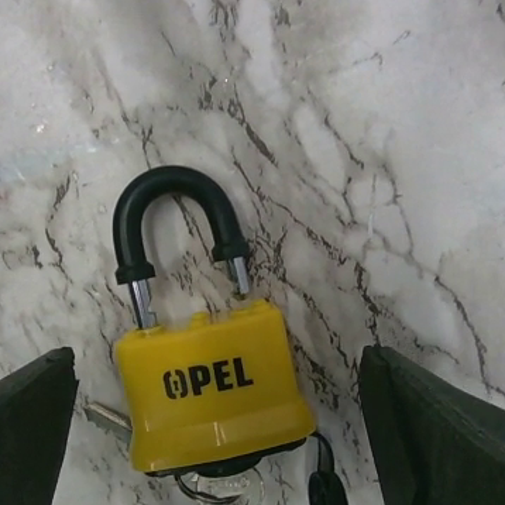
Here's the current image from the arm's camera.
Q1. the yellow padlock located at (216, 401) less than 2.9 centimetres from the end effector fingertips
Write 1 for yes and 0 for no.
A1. 1

